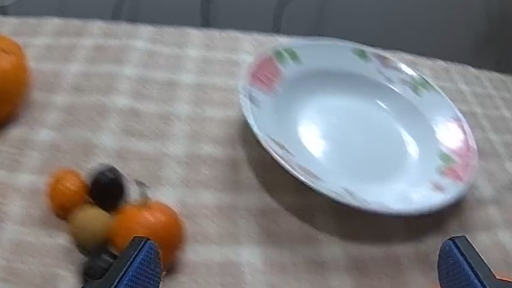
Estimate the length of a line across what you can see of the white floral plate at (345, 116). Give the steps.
True span ≈ 17.7 cm
Opposite edges: (248, 68), (470, 185)
Span in pixels = √((470 - 248)² + (185 - 68)²) = 251 px
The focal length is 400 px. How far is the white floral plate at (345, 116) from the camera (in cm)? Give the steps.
Depth = focal length × true span / span in pixels = 400 × 17.7 / 251 = 28.2 cm
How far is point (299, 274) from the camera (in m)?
0.21
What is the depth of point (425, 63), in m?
0.43
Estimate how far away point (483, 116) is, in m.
0.39
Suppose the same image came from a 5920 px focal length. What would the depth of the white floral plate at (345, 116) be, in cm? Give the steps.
Depth = focal length × true span / span in pixels = 5920 × 17.7 / 251 = 417.5 cm
